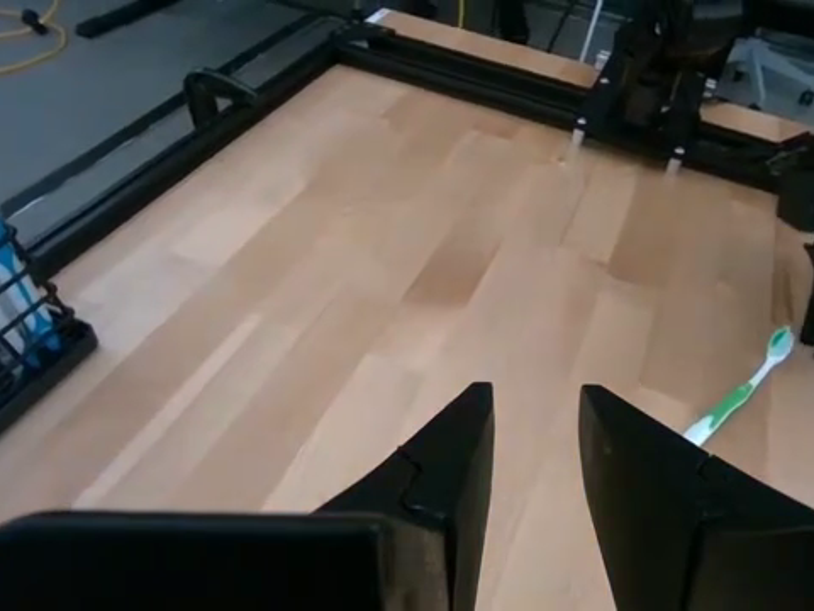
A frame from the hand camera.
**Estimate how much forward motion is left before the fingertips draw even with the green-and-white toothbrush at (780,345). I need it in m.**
0.300 m

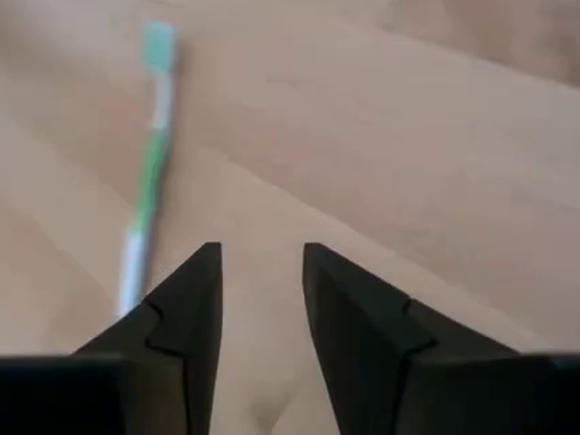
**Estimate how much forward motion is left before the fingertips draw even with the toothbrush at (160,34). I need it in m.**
0.184 m

